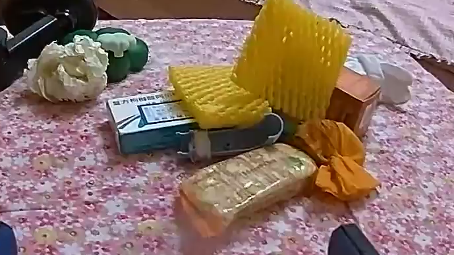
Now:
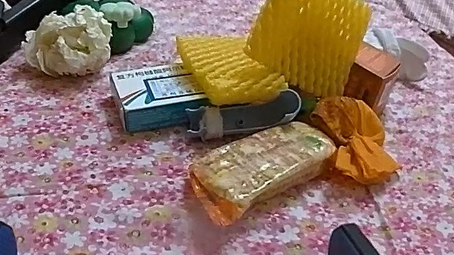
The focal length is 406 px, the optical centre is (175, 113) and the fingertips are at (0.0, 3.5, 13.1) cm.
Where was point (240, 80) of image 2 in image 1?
[227, 105]
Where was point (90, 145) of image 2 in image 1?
[87, 165]
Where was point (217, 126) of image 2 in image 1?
[205, 148]
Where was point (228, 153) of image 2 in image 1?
[215, 172]
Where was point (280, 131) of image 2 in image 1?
[264, 152]
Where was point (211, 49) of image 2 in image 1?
[201, 77]
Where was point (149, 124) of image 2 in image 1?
[142, 146]
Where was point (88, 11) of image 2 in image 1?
[86, 41]
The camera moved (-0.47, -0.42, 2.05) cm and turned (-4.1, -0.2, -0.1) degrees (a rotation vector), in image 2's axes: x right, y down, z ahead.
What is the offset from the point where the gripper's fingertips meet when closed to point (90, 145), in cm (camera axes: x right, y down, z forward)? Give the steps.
In image 1: (87, 165)
Lens distortion: small
With the camera's turn undone = (87, 165) rotated by (4.1, 0.2, 0.1) degrees = (89, 136)
Shift in y = 136 - 145 = -9 px, too small to triangulate
Estimated depth ≈ 25.5 cm
Right of the camera = (x - centre x) × depth / focal length = (90 - 175) × 25.5 / 406 = -5.3 cm
Down from the camera = (y - centre y) × depth / focal length = (145 - 113) × 25.5 / 406 = 2.0 cm
Offset = (right, down, depth) - fingertips = (-5.3, 2.0, 25.5) - (0.0, 3.5, 13.1) = (-5.3, -1.5, 12.4) cm
Between the fingers? no
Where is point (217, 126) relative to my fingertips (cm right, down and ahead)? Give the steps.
In image 1: (205, 148)
Lens distortion: too large to triangulate
Estimated depth ≈ 25.7 cm
Right of the camera = (x - centre x) × depth / focal length = (217 - 175) × 25.7 / 406 = 2.7 cm
Down from the camera = (y - centre y) × depth / focal length = (126 - 113) × 25.7 / 406 = 0.8 cm
Offset = (right, down, depth) - fingertips = (2.7, 0.8, 25.7) - (0.0, 3.5, 13.1) = (2.7, -2.7, 12.6) cm
Between the fingers? no
